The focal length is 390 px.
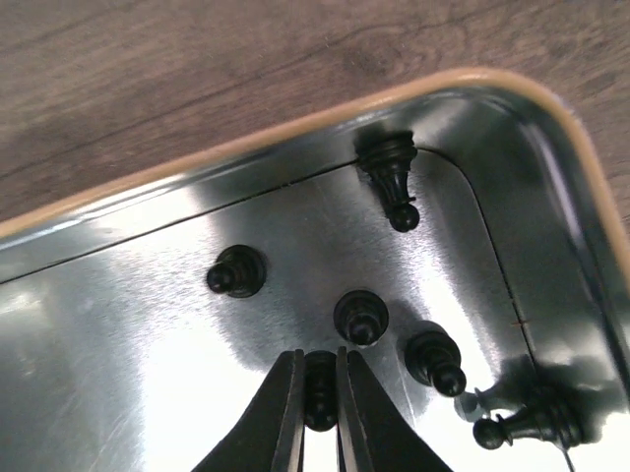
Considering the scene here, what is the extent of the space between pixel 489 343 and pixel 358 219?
2.11 inches

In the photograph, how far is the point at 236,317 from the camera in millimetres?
120

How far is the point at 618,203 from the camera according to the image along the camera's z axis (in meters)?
0.12

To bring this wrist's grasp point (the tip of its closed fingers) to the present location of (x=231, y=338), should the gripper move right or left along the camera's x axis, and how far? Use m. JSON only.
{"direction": "left", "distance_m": 0.027}

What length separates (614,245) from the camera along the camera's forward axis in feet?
0.20

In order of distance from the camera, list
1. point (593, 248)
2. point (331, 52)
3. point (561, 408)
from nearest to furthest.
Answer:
1. point (593, 248)
2. point (561, 408)
3. point (331, 52)

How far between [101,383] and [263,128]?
0.10 metres

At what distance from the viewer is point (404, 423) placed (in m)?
0.06

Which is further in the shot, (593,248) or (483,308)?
(483,308)

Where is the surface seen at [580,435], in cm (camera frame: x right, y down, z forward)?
(6.7, 5.0, 9.5)

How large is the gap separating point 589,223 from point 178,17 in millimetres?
129

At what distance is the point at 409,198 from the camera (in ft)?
0.35

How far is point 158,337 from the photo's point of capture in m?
0.12

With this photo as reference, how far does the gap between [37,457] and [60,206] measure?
0.10m

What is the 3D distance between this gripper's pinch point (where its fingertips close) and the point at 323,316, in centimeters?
2.5

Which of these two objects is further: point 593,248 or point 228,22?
point 228,22

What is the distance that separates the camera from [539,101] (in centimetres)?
6.1

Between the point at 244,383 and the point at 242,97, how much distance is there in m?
0.09

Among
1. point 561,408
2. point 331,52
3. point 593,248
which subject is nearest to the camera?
point 593,248

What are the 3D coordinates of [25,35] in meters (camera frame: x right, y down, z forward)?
(-0.096, -0.067, 0.127)

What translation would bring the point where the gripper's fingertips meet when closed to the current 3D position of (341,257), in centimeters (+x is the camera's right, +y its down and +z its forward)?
(0.7, -2.8, 2.3)

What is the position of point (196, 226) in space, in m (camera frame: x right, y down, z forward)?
(-0.037, -0.003, 0.121)

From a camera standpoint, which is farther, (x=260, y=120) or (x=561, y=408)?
(x=260, y=120)

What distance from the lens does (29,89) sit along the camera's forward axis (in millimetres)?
127

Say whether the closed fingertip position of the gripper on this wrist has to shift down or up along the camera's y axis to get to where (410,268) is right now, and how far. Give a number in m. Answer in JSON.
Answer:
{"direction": "up", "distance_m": 0.024}

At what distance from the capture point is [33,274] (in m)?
0.12

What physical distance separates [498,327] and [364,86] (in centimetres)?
8.4
